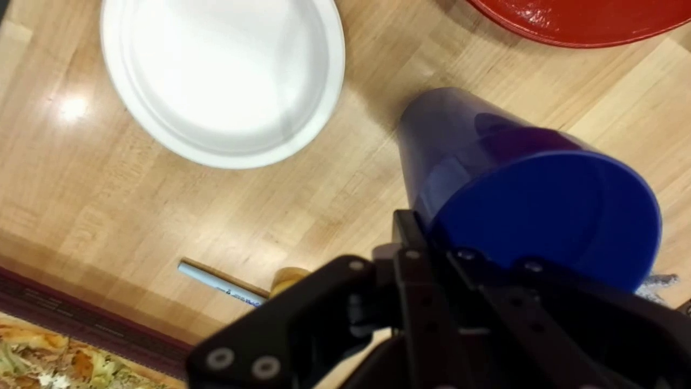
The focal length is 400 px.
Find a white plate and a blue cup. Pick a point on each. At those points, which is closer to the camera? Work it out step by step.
White plate: at (224, 75), depth ≈ 27.1 cm
Blue cup: at (532, 194), depth ≈ 19.2 cm
Depths: 19.2 < 27.1
Answer: blue cup
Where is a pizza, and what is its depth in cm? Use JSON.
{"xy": [54, 356], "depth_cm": 37.3}
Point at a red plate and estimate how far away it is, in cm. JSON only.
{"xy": [588, 24], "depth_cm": 25.1}
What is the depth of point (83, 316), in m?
0.351
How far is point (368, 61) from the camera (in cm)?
27.7
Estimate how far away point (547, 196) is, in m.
0.188
